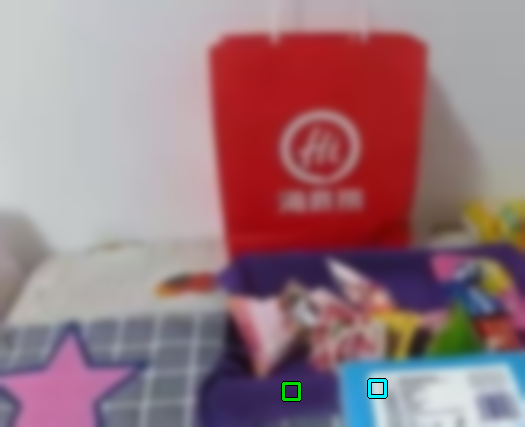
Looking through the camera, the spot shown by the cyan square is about 33.4 centimetres away.
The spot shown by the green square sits 37.8 centimetres from the camera.
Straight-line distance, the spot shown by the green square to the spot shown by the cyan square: 7.7 centimetres.
